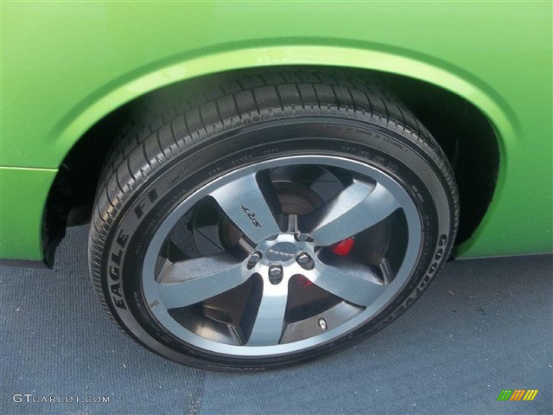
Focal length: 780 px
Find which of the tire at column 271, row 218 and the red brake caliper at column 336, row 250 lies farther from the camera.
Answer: red brake caliper
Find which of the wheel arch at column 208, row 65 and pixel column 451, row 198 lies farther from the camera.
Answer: pixel column 451, row 198
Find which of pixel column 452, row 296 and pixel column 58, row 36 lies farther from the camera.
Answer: pixel column 452, row 296
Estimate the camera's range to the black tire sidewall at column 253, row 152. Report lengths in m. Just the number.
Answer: 1.35
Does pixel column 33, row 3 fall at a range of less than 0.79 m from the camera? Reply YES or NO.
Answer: NO
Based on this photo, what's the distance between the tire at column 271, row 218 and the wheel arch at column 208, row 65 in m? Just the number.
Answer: 0.33
